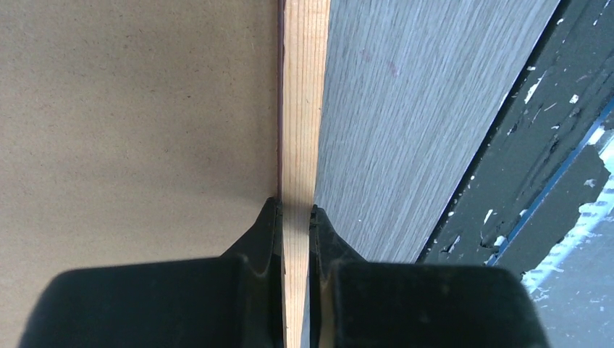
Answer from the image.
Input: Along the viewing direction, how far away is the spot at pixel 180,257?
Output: Somewhere near 207 millimetres.
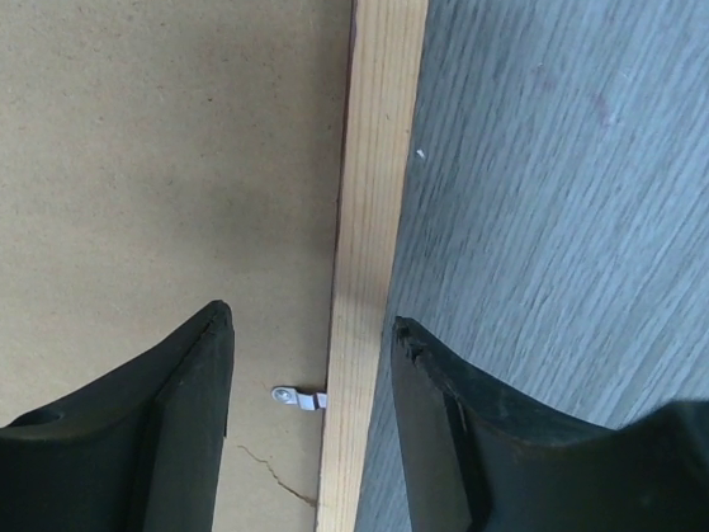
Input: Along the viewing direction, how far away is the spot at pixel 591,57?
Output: Somewhere near 125 millimetres.
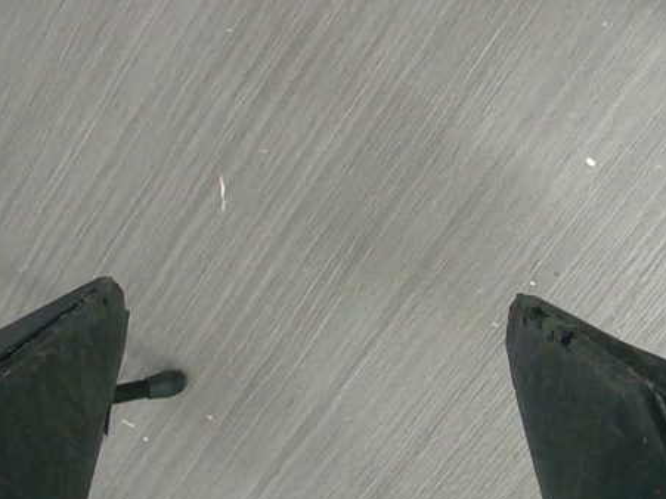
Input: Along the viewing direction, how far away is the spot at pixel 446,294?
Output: Somewhere near 409 millimetres.
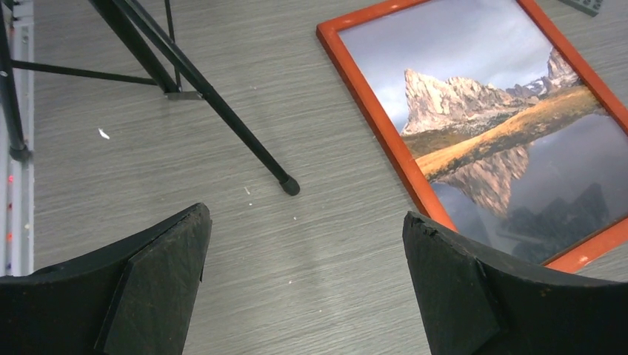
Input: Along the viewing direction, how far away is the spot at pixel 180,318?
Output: Somewhere near 114 millimetres.
